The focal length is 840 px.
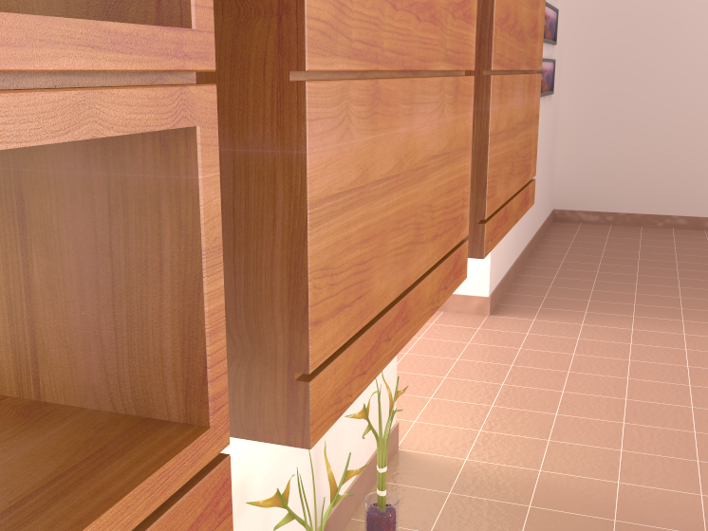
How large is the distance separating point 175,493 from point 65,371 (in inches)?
6.6

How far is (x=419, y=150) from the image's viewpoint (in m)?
1.35

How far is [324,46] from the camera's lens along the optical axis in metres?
0.93

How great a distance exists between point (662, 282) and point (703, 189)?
6.54 feet

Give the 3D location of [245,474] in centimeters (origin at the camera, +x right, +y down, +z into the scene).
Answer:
(-22, 42, 170)

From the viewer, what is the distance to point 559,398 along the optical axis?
3.26 metres

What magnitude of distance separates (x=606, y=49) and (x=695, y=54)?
654 mm

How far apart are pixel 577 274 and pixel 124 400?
4.76 meters

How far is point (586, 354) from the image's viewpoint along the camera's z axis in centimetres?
377

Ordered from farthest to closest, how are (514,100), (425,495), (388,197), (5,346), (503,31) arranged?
(425,495)
(514,100)
(503,31)
(388,197)
(5,346)

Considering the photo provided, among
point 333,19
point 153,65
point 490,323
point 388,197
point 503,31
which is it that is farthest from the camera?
point 490,323

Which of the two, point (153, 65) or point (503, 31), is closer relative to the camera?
point (153, 65)

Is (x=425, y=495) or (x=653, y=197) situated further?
(x=653, y=197)

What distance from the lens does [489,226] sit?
6.66 ft

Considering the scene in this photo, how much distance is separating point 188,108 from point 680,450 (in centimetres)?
258

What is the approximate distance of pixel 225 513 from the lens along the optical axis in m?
0.79

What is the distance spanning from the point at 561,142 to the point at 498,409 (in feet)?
14.1

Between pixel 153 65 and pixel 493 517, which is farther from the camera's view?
pixel 493 517

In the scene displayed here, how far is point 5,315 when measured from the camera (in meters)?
0.80

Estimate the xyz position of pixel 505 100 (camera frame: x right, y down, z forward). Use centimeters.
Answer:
(38, -41, 211)

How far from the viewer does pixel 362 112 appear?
1074mm

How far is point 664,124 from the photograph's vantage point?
6.69m

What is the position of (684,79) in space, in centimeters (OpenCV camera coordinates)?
(256, -144, 658)
